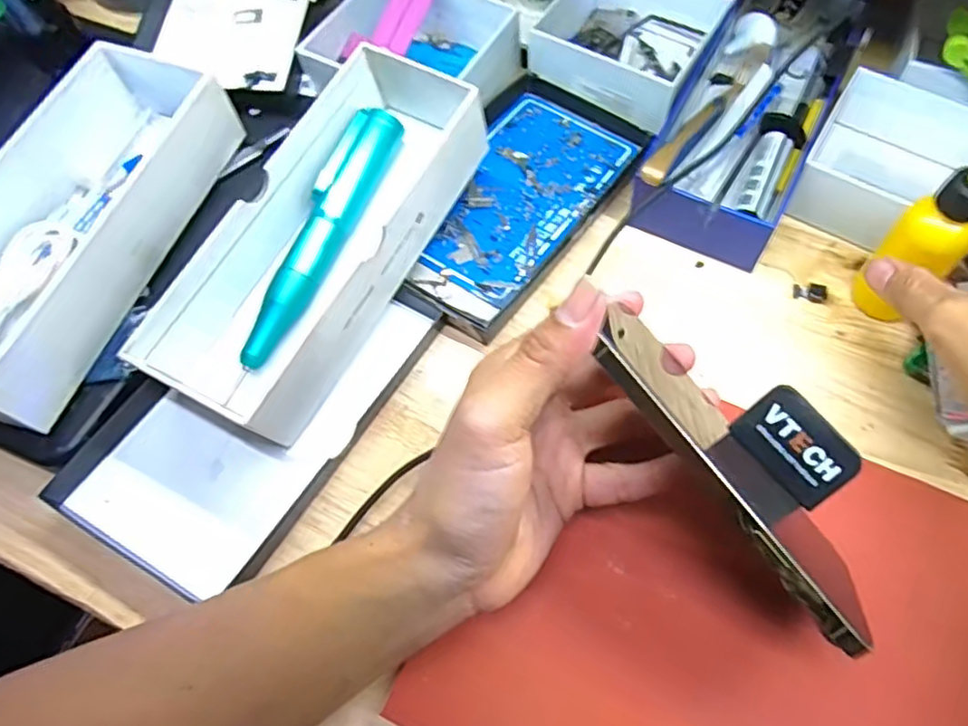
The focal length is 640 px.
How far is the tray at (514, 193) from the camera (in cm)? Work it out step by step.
Opposite edges: (579, 96), (462, 331)
Actual size parallel to the image plane ≈ 15.6 cm
Apparent size = √((579 − 462)² + (331 − 96)²) = 263 px
Depth = focal length × actual size ÷ apparent size = 640 × 15.6 ÷ 263 = 38.0 cm
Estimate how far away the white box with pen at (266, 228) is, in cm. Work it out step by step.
Opposite edges: (443, 74), (202, 404)
Actual size parallel to the image plane ≈ 21.7 cm
Apparent size = √((443 − 202)² + (404 − 74)²) = 409 px
Depth = focal length × actual size ÷ apparent size = 640 × 21.7 ÷ 409 = 34.0 cm
